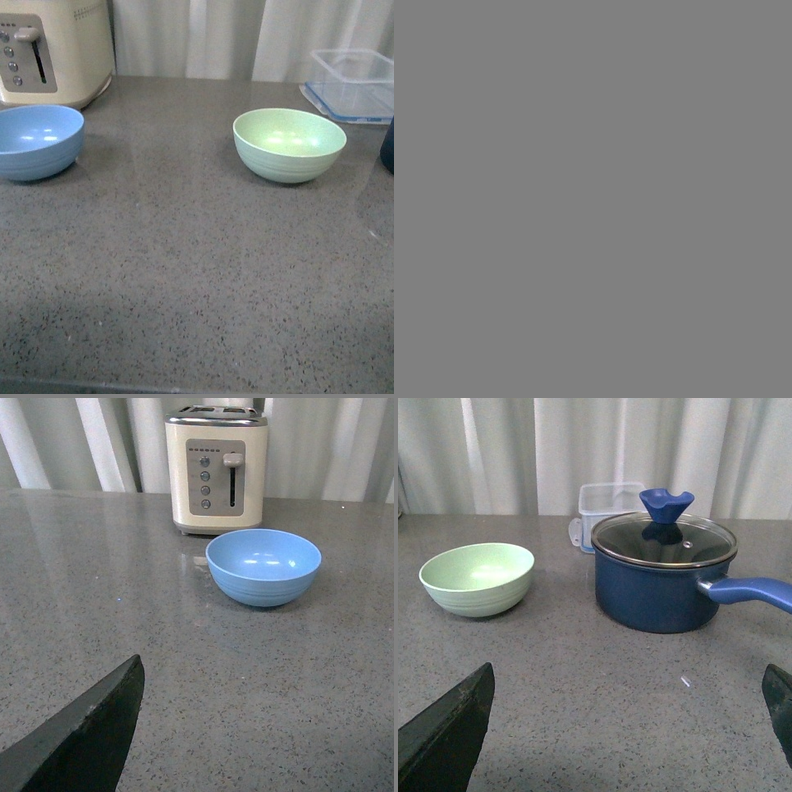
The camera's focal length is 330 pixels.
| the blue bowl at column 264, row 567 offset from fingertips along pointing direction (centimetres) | 32.8 |
